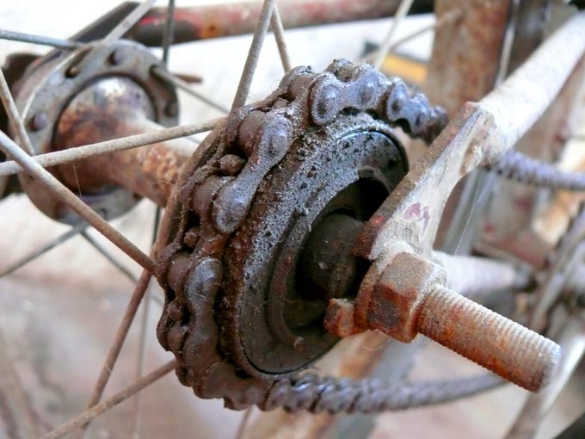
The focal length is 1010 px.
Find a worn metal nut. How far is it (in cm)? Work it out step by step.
Pixel: (403, 294)
Edges: (384, 332), (422, 256)
Size in pixels = √((422 - 384)² + (332 - 256)²) = 85 px
Physical size ≈ 1.6 cm
Distance from the camera = focal length × physical size / size in pixels = 1010 × 1.6 / 85 = 19.0 cm
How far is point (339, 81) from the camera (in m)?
0.186
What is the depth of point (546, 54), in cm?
24.4
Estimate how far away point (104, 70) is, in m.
0.243
